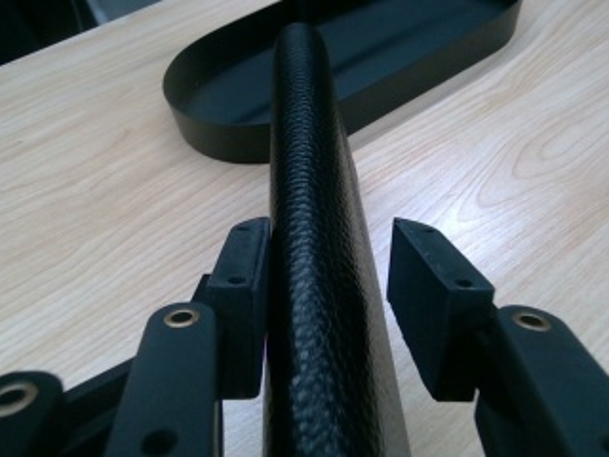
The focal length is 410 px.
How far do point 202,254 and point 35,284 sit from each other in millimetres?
95

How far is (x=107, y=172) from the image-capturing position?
27.9 centimetres

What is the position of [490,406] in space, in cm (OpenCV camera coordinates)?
(3.1, 3.0, 7.0)

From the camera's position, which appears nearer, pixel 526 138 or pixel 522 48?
pixel 526 138

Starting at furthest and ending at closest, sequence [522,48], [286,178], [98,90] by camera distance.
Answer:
[98,90], [522,48], [286,178]

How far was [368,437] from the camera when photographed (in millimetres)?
68

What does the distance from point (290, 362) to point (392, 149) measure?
0.658 feet

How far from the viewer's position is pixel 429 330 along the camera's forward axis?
83 mm

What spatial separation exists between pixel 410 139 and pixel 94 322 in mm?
207

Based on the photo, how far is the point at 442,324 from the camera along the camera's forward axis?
0.077m

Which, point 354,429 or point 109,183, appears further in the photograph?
point 109,183

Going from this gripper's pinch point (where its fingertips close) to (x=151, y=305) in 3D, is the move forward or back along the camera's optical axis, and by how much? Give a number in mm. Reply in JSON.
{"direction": "forward", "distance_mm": 89}

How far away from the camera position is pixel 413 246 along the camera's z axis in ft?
0.293

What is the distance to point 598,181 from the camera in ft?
0.714

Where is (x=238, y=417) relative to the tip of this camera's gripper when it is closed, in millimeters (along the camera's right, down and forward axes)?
(-32, 68, 50)

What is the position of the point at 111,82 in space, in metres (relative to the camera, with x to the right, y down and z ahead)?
(-0.174, -0.131, 0.366)

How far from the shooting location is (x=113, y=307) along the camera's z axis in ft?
0.671

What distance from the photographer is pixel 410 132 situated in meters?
0.264

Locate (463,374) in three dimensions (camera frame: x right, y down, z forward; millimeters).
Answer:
(30, 28, 79)

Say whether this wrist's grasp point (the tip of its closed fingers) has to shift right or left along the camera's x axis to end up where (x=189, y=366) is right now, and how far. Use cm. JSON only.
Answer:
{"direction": "left", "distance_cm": 2.2}

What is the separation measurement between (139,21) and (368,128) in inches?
13.03

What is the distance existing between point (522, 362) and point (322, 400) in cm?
3.2

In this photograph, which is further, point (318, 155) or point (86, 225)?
point (86, 225)

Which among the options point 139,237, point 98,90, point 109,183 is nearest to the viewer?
point 139,237

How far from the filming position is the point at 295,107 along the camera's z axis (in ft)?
0.557

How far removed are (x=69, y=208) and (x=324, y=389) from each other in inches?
9.67

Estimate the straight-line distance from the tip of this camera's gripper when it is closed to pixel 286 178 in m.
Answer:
0.032
